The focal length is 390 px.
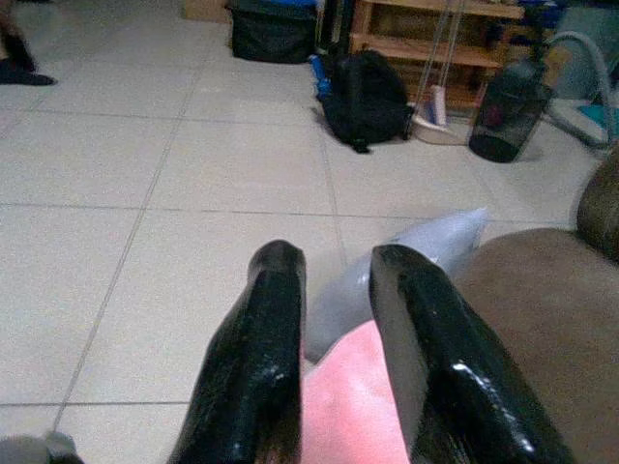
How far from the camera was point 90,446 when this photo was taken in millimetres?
638

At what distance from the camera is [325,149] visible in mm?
1369

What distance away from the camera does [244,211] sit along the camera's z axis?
1093 mm

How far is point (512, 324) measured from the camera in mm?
446

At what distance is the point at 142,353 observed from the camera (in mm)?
763

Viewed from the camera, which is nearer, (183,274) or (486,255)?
(486,255)

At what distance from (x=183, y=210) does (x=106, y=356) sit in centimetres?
44.1

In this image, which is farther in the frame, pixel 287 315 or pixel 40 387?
pixel 40 387

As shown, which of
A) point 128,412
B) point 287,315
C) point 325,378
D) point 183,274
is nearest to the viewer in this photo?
point 287,315

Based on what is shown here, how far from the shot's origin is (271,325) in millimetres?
64

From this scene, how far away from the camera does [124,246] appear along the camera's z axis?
96.0cm

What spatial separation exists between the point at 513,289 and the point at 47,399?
77.7 centimetres

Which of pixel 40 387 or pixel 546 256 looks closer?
pixel 546 256

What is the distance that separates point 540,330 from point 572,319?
44mm

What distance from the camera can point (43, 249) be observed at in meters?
0.929

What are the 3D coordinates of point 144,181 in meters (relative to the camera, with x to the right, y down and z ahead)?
(-0.491, -0.141, 1.152)

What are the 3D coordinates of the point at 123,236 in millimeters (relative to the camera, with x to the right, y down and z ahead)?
(-474, 19, 986)

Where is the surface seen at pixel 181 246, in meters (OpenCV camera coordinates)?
(-0.323, 0.045, 0.977)

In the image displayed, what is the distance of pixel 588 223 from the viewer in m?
0.562

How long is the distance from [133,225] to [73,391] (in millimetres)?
436

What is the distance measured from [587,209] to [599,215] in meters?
0.025

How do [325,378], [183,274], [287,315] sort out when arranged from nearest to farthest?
[287,315] < [325,378] < [183,274]

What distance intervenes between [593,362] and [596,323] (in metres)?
0.059
